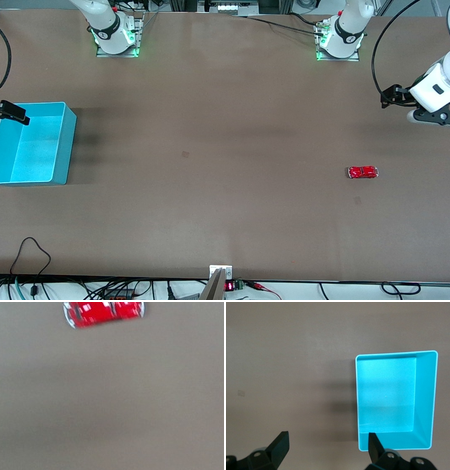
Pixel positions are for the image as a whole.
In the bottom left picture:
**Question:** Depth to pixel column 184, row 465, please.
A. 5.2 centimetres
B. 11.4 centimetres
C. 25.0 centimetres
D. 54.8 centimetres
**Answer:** D

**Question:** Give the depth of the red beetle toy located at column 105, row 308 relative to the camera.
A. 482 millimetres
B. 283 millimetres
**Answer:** A

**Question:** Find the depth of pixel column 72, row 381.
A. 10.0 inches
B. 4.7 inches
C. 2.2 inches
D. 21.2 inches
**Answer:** D

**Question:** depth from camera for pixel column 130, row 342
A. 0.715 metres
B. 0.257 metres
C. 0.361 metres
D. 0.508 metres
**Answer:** D

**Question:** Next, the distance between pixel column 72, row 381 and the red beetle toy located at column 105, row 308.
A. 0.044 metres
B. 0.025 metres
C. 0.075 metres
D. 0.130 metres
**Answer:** D

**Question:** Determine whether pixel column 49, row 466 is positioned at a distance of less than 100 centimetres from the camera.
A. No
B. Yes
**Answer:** B

